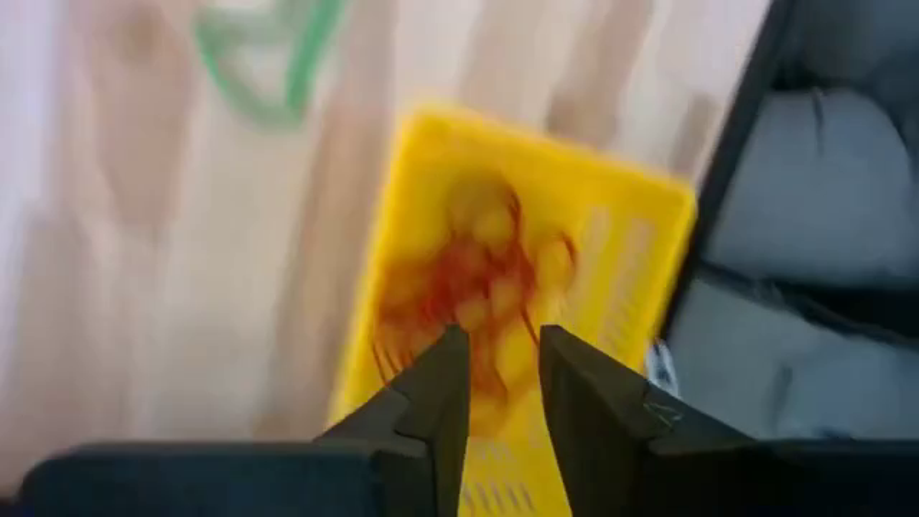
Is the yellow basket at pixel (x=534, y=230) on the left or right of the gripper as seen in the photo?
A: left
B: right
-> B: right
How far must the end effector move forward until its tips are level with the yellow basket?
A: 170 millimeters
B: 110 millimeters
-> B: 110 millimeters
